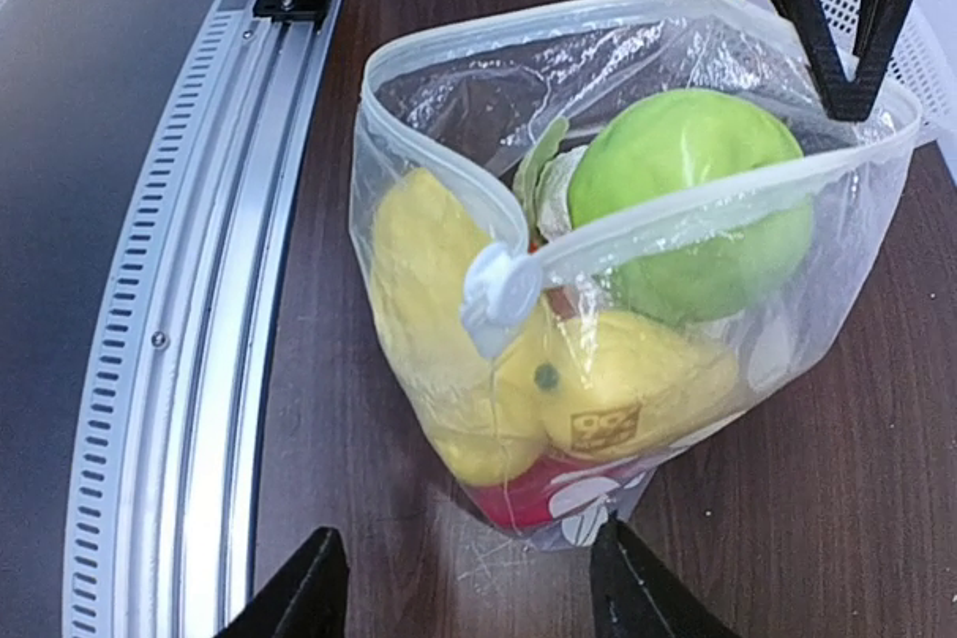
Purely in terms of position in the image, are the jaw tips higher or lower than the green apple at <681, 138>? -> In the image, the jaw tips appear lower than the green apple at <681, 138>.
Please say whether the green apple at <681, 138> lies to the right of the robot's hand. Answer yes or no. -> Yes.
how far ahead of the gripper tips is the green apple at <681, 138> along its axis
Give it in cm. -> 8.3 cm in the pointing direction.
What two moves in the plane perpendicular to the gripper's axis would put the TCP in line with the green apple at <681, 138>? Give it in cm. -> Move the gripper 6.2 cm to the right and 6.3 cm up.
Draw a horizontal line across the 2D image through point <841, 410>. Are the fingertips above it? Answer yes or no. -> No.
